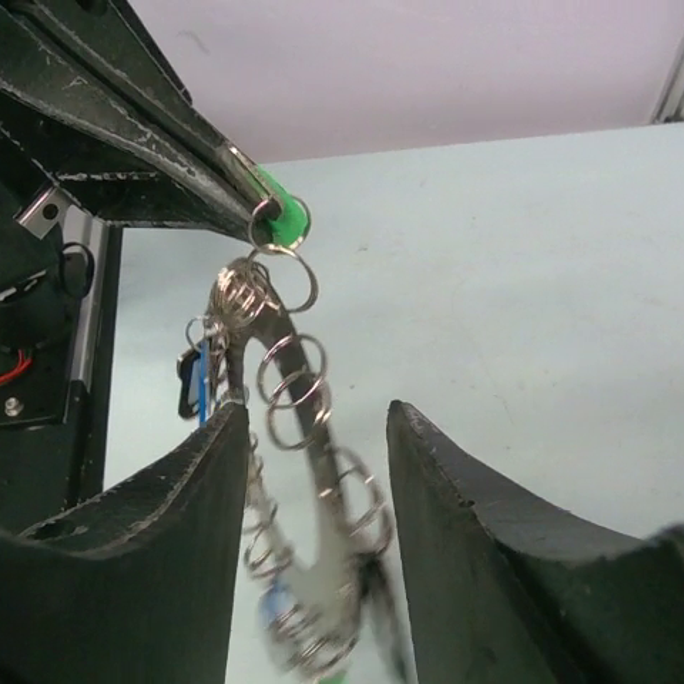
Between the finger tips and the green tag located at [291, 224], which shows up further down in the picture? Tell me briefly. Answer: The finger tips are further down in the picture.
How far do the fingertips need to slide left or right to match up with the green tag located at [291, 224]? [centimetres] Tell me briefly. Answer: Around 0.8 cm left.
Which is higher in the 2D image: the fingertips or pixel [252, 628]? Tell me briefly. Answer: The fingertips are higher in the 2D image.
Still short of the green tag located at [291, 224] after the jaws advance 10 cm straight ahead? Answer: no
